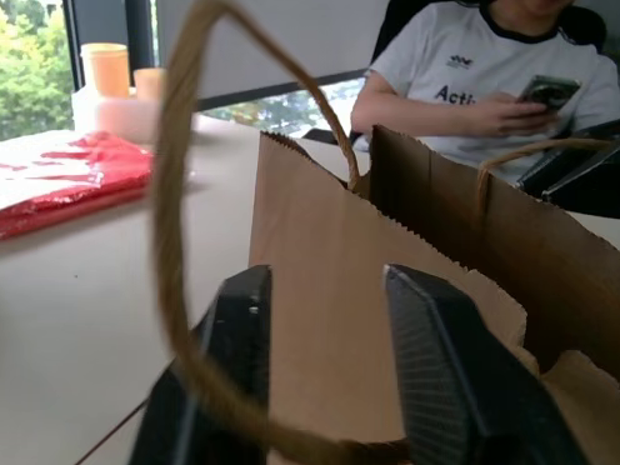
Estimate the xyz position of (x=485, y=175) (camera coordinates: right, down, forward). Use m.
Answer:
(0.060, -0.019, 0.174)

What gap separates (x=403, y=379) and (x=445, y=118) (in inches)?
36.81

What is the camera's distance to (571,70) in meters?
1.001

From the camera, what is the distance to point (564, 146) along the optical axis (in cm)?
15.9

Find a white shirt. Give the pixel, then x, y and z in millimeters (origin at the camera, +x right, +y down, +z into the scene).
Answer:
(478, 64), at (331, -332, 1009)

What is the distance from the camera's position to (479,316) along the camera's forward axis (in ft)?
0.247

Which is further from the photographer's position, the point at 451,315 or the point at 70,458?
the point at 70,458

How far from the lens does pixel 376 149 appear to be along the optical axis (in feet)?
0.696

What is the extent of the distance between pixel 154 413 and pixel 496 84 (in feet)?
3.525

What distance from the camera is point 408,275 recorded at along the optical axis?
8.9cm

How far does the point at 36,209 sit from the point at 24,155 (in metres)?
0.124

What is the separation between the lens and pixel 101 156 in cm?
52.0

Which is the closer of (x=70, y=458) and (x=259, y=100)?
(x=70, y=458)

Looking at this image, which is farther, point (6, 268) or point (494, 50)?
point (494, 50)

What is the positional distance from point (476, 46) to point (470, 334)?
3.475ft

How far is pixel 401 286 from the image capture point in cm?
8.9

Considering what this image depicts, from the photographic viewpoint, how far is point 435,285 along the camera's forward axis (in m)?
0.084

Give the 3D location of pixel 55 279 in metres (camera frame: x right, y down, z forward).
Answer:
(-0.189, 0.035, 0.354)
